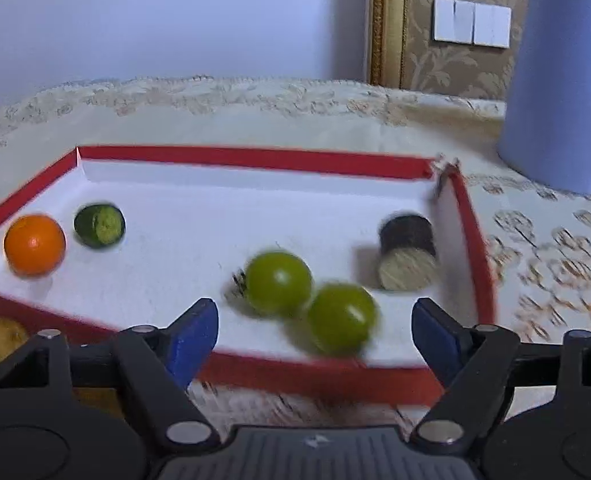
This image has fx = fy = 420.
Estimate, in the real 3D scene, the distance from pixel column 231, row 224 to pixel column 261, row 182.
I'd say 5.1 centimeters.
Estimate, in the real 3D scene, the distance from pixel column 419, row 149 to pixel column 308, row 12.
I'd say 60.4 centimeters.
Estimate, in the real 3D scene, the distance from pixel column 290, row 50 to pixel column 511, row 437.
I'd say 95.4 centimeters.
